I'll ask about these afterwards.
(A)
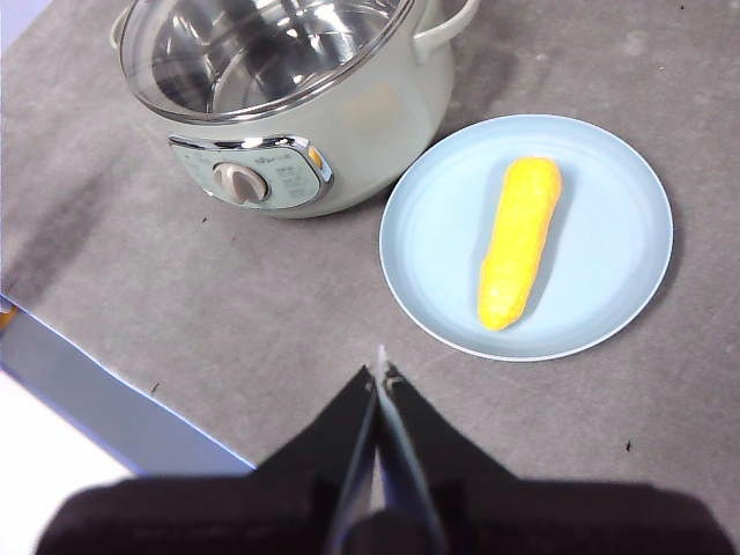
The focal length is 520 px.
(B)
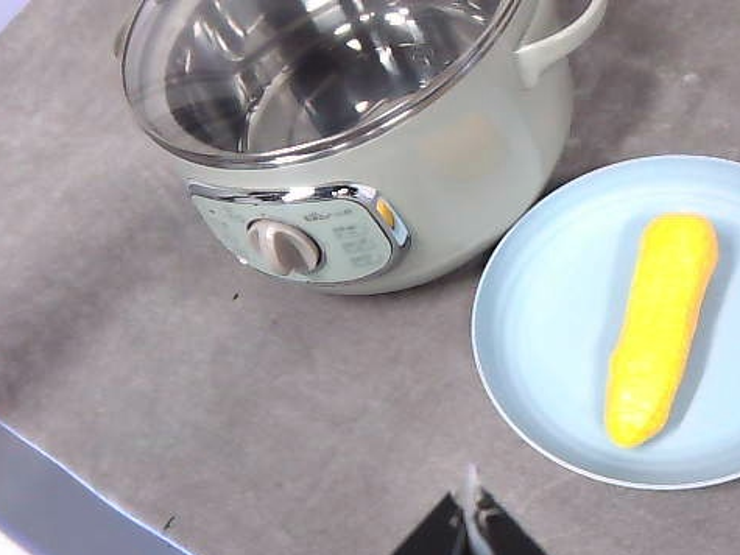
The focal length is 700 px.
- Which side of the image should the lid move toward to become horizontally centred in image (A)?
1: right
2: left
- 1
